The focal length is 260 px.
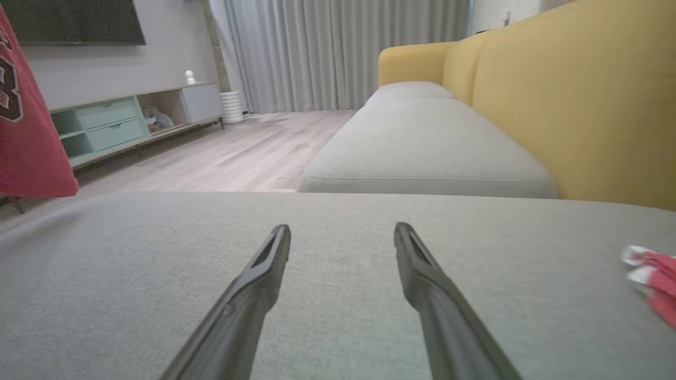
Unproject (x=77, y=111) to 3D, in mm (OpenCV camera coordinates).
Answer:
(-1669, -640, 1591)

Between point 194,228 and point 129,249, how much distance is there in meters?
0.073

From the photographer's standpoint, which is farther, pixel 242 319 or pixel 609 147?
pixel 609 147

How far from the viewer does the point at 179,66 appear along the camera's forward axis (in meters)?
2.723

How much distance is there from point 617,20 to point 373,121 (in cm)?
61.1

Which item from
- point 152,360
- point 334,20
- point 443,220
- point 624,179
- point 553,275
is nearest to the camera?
point 152,360

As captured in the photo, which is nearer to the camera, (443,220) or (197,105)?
(443,220)

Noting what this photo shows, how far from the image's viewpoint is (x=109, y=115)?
1778 mm

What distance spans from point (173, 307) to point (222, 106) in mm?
3131

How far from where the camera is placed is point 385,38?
10.106ft

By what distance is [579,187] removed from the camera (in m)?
0.488

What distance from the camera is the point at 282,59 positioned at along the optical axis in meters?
3.447

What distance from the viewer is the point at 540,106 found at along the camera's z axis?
640 mm

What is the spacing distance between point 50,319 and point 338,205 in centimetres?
31.2

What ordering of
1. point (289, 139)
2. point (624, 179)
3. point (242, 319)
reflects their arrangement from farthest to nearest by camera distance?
point (289, 139) → point (624, 179) → point (242, 319)

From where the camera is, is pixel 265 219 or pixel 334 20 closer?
pixel 265 219

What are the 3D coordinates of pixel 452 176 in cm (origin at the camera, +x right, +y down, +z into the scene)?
(23.2, -7.1, 52.9)

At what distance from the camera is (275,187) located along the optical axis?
4.600ft

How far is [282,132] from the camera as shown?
2.604 metres

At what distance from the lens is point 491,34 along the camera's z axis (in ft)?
4.013

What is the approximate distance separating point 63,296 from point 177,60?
3293 millimetres

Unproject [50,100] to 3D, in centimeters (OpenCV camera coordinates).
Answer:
(-200.7, -77.2, 170.7)

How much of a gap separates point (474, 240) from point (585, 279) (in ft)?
0.304
